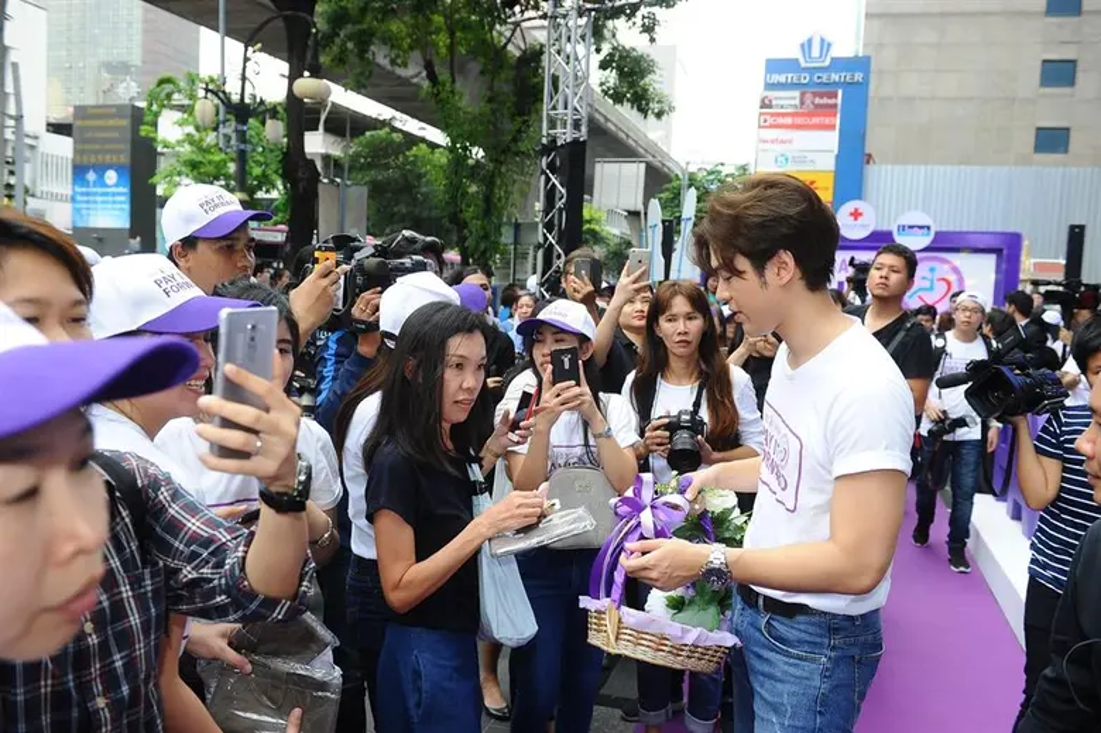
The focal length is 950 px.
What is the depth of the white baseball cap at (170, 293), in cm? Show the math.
Edge pixels: (90, 311), (256, 303)
Actual size ≈ 25.6 cm
Size in the image = √((256 − 90)² + (311 − 303)²) = 166 px
Depth = focal length × actual size / size in the image = 950 × 25.6 / 166 = 146.5 cm
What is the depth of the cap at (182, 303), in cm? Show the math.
Edge pixels: (90, 311), (256, 304)
Actual size ≈ 25.7 cm
Size in the image = √((256 − 90)² + (311 − 304)²) = 166 px
Depth = focal length × actual size / size in the image = 950 × 25.7 / 166 = 147.1 cm
